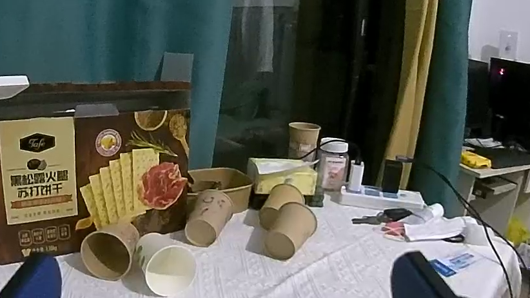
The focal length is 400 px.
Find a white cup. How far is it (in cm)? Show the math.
Location: (169, 266)
Endpoints: (142, 272), (190, 251)
Size in pixels = sqrt((190 - 142)**2 + (272 - 251)**2) = 52 px
Real size ~ 6.9 cm
Distance from the camera = focal length * real size / size in pixels = 400 * 6.9 / 52 = 53.1 cm
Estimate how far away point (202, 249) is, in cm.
63.0
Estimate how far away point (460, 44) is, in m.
1.124
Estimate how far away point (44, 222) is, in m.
0.533
